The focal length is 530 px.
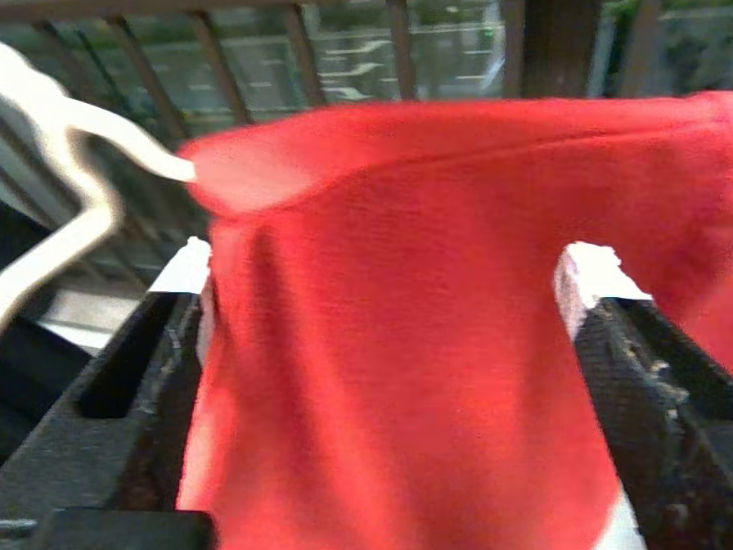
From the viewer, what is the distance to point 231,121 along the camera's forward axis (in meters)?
0.795

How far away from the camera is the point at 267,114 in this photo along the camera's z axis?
0.769m

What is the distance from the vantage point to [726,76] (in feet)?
2.004

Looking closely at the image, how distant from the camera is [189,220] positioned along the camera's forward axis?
1032mm
